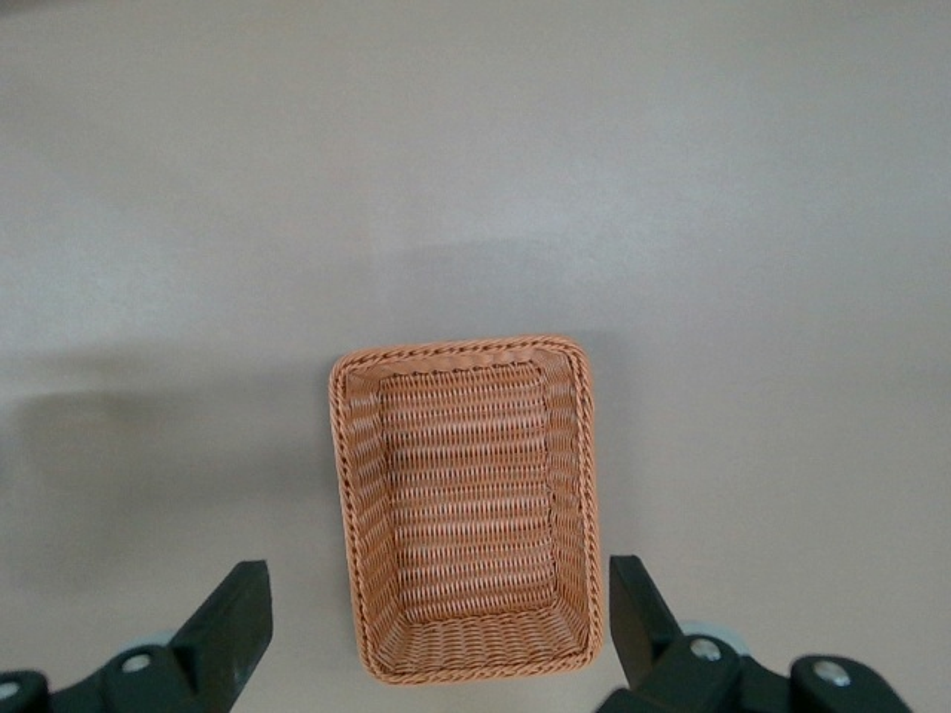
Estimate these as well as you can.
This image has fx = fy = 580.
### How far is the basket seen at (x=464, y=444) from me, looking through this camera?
Approximately 596 mm

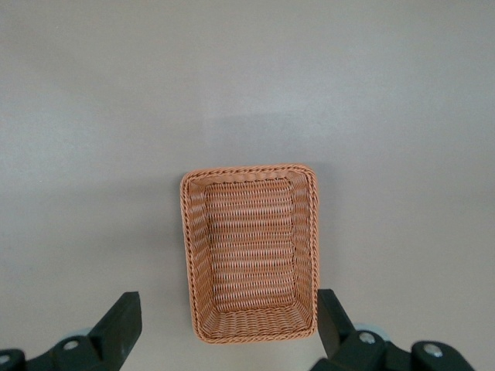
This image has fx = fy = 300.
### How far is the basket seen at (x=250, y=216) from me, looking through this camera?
Approximately 593 mm

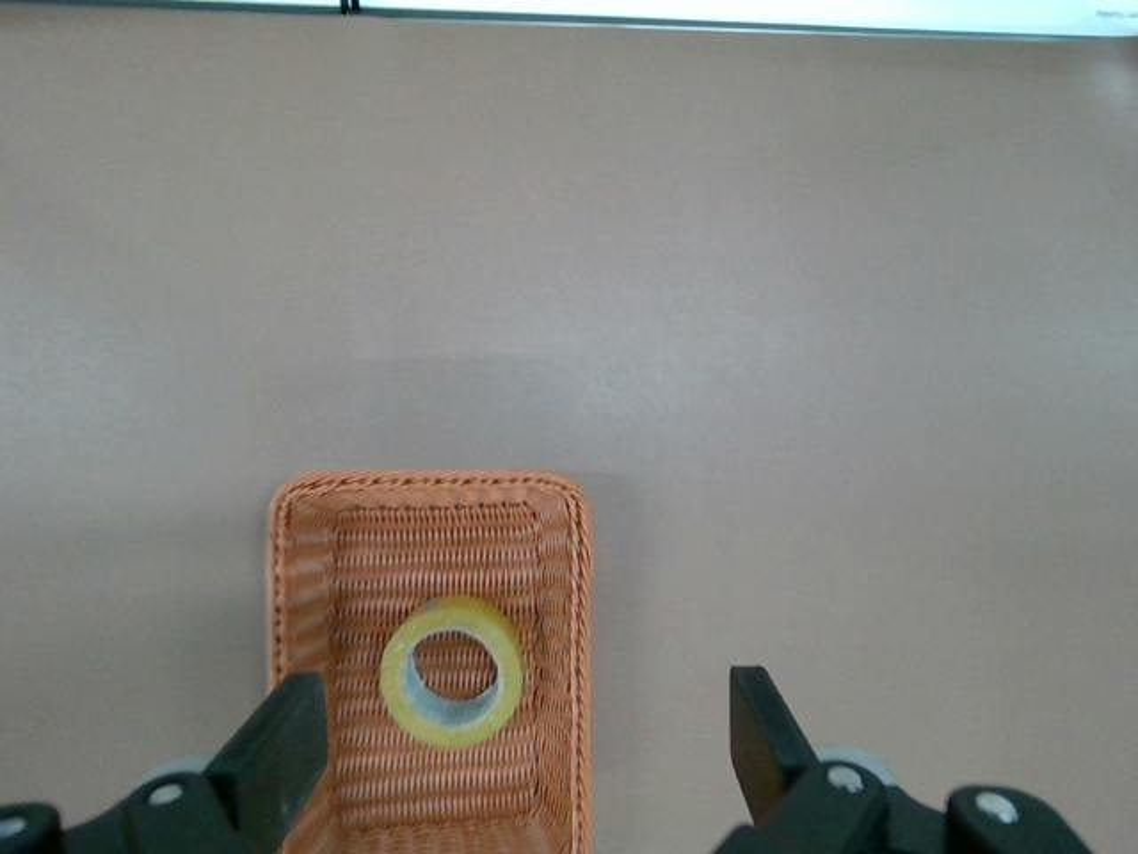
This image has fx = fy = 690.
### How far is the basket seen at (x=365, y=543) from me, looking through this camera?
Approximately 572 mm

